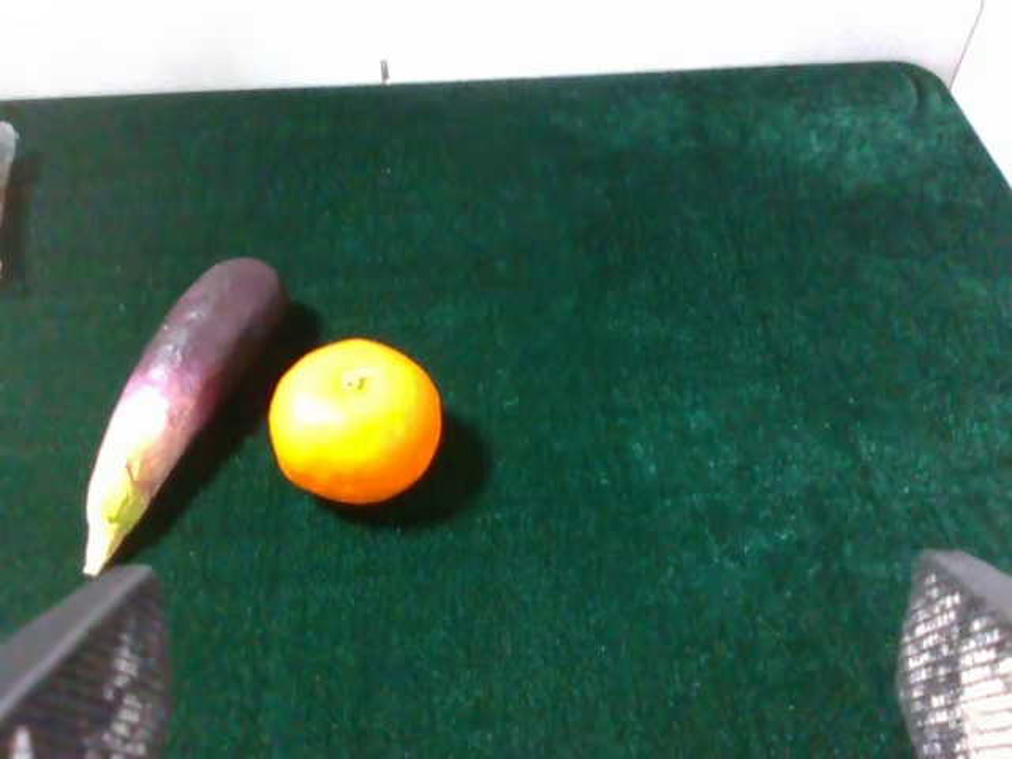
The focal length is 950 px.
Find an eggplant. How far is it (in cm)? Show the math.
Pixel: (184, 396)
Edge pixels: (86, 510), (265, 264)
Span in pixels = √((265 - 86)² + (510 - 264)²) = 304 px
Actual span ≈ 14.5 cm
Depth = focal length × actual span / span in pixels = 950 × 14.5 / 304 = 45.3 cm
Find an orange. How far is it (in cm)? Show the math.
Pixel: (353, 421)
Edge pixels: (275, 389), (435, 453)
Span in pixels = √((435 - 275)² + (453 - 389)²) = 172 px
Actual span ≈ 7.5 cm
Depth = focal length × actual span / span in pixels = 950 × 7.5 / 172 = 41.4 cm
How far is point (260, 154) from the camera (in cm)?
59.9
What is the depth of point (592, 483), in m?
0.438
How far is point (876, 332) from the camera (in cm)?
49.8
